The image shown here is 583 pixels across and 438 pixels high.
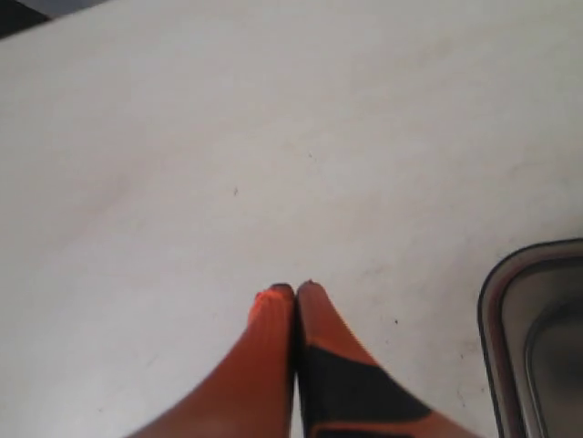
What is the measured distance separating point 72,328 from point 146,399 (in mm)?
80

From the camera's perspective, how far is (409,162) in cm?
32.0

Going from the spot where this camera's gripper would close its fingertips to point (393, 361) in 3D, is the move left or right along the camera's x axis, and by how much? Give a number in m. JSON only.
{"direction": "right", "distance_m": 0.064}

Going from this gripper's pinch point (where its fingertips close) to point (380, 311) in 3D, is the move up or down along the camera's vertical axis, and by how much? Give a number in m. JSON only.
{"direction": "down", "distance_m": 0.042}

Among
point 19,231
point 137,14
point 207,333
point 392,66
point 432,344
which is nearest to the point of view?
point 432,344

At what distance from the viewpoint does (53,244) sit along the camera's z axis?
1.196 feet

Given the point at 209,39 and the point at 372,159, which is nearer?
the point at 372,159

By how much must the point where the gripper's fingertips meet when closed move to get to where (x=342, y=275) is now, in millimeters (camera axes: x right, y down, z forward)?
(34, 20, 187)

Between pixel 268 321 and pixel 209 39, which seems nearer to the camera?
pixel 268 321

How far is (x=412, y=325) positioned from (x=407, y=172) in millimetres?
104

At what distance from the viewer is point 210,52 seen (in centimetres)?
38.8

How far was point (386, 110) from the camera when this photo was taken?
0.336 metres

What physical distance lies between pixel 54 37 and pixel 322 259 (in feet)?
1.113

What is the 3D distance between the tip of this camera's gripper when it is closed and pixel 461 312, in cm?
20.0

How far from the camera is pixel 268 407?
6.5cm

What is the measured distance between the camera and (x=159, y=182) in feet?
1.181

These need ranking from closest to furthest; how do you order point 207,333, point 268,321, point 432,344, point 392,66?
point 268,321
point 432,344
point 207,333
point 392,66

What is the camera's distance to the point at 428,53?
34.3 centimetres

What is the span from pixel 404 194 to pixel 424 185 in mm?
15

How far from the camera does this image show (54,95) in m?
0.412

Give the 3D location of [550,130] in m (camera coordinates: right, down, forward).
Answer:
(0.176, -0.046, 0.307)

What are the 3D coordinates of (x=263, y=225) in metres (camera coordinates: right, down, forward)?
(-0.020, 0.020, 0.329)

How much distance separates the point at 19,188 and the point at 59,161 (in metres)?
0.041

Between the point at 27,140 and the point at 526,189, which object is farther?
the point at 27,140

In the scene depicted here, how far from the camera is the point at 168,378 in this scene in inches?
12.29

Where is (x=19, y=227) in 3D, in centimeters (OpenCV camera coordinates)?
(-22.5, 2.4, 37.7)
